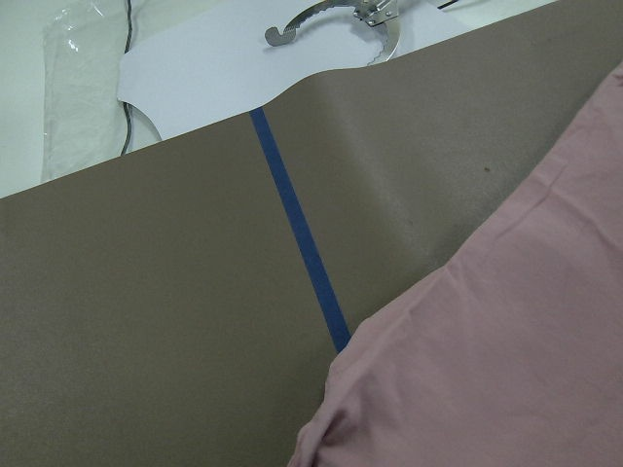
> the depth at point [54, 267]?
29.2 centimetres
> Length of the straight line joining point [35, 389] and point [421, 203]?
24.8 centimetres
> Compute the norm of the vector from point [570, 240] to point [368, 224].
11.2 centimetres
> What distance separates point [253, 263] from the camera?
27.3 centimetres
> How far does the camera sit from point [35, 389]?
25.5 centimetres
